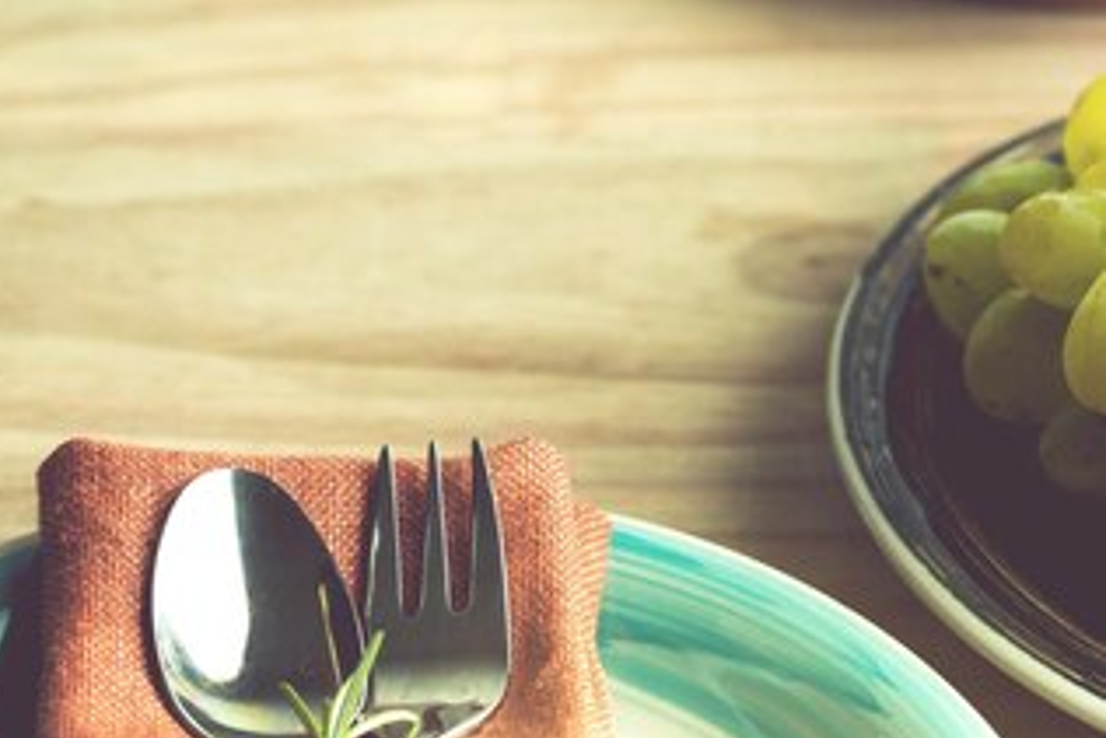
> Give me the range from the camera to the spot at pixel x=211, y=54. In centimetres, please.
99.7 cm
> I want to know how far the silver fork at pixel x=442, y=711 is from the silver spoon at pixel x=236, y=704. In centimetres, please.
3.8 cm
> Distance of the silver spoon at pixel x=236, y=704 from the lens? In centimetres, please.
71.6 cm
